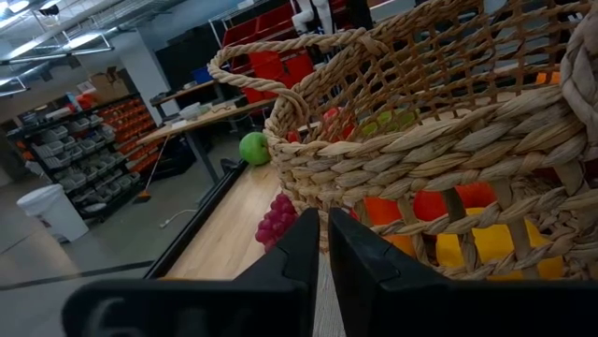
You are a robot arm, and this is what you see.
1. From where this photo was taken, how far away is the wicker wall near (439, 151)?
118 mm.
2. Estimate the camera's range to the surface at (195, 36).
4497 mm.
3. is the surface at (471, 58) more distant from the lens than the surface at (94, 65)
No.
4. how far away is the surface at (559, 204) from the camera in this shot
114 mm.
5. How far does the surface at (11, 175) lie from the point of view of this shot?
4347 mm.
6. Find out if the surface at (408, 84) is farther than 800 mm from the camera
No.
